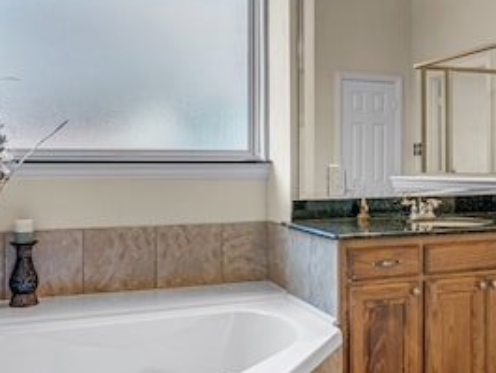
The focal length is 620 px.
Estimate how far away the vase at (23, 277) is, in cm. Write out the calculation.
Opposite edges: (23, 241), (23, 307)
Physical size ≈ 25.6 cm
Size in the image = 307 - 241 = 66 px
Depth = focal length * physical size / size in the image = 620 * 25.6 / 66 = 240.5 cm
